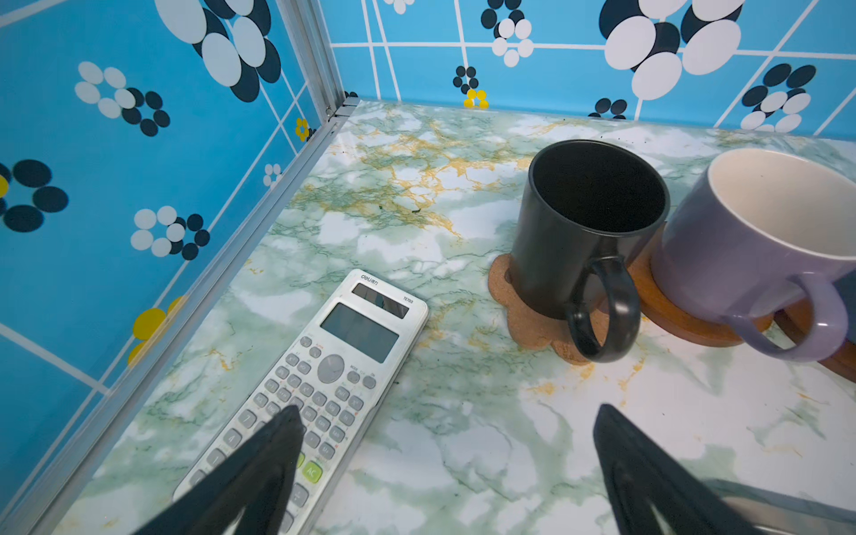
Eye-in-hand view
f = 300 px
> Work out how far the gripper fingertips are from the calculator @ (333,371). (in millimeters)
142 mm, roughly.
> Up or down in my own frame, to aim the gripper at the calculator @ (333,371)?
Move the gripper down.
